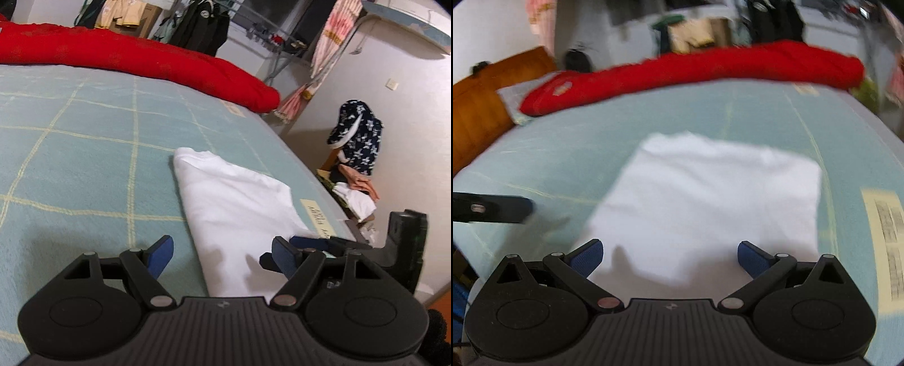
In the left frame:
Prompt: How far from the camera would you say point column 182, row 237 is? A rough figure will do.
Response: Roughly 24 cm from the viewpoint.

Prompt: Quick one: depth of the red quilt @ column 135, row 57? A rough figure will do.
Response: Roughly 56 cm from the viewpoint.

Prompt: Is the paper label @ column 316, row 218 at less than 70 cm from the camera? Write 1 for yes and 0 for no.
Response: 1

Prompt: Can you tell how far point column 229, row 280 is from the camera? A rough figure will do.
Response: About 22 cm from the camera.

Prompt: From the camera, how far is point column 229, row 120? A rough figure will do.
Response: Looks like 66 cm.

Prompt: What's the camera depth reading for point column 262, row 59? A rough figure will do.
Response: That's 226 cm.

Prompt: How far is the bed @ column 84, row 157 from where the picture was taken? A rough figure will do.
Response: 25 cm or so.

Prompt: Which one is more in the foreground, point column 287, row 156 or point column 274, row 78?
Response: Point column 287, row 156 is in front.

